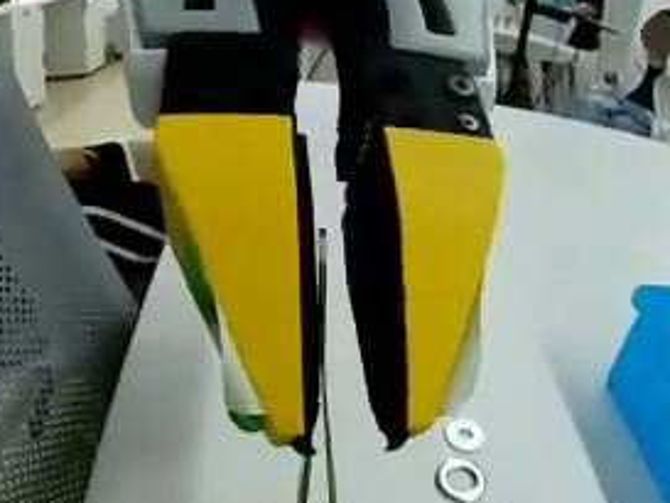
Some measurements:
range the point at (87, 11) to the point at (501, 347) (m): 4.107
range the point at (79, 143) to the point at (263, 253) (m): 2.666
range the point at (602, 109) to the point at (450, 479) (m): 2.242
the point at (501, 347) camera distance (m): 0.243
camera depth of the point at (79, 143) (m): 2.349
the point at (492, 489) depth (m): 0.170
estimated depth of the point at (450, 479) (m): 0.174
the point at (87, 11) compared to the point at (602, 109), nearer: point at (602, 109)
